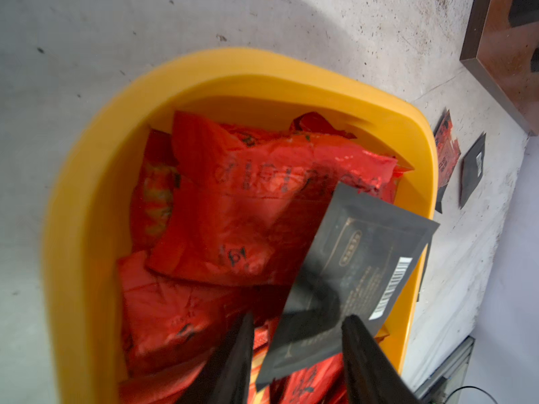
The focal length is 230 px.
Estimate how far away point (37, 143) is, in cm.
8.2
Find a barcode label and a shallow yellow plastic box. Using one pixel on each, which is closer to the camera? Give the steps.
Barcode label: pixel (404, 260), depth ≈ 11.4 cm
Shallow yellow plastic box: pixel (85, 209), depth ≈ 4.4 cm
Compare the depths: 4.4 < 11.4
Closer: shallow yellow plastic box
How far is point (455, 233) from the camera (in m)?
0.376
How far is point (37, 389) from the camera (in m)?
0.097
